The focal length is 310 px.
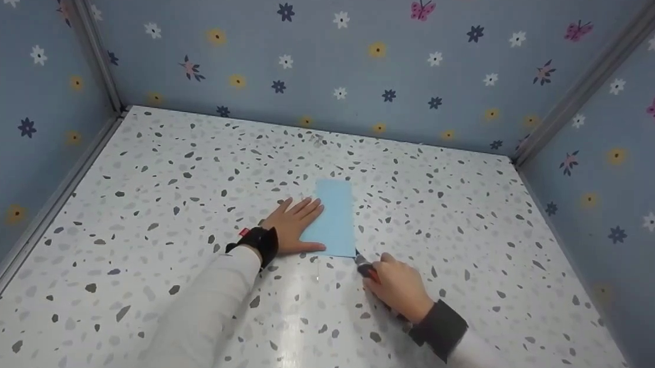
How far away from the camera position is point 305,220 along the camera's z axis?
2.152 ft

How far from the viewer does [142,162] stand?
0.700m

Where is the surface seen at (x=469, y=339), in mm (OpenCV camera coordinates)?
(201, 220, 440)

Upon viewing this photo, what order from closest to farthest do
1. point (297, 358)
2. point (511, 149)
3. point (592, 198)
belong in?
point (297, 358) → point (592, 198) → point (511, 149)

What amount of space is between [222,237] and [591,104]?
0.953 meters

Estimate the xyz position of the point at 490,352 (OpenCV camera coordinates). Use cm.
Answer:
(22.8, 23.5, 43.5)

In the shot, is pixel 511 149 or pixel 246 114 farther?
pixel 511 149

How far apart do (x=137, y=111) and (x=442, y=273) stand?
84.7 cm

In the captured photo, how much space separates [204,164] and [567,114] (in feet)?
3.160

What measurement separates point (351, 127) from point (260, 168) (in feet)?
1.010

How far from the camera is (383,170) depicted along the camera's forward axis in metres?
0.829

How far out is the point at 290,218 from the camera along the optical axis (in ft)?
2.083

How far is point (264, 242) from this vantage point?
1.705ft

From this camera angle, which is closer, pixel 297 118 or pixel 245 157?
pixel 245 157

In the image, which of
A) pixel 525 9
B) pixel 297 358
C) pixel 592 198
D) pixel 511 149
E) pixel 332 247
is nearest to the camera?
pixel 297 358

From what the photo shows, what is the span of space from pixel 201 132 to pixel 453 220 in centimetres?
67.2

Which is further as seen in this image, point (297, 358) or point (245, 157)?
point (245, 157)

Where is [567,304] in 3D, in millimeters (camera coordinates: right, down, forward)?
(502, 253, 657)

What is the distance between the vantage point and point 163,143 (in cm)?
74.8

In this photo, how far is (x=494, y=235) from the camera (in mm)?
746

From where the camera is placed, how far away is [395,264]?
0.540 m

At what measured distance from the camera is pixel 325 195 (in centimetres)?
72.8

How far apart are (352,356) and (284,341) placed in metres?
0.115
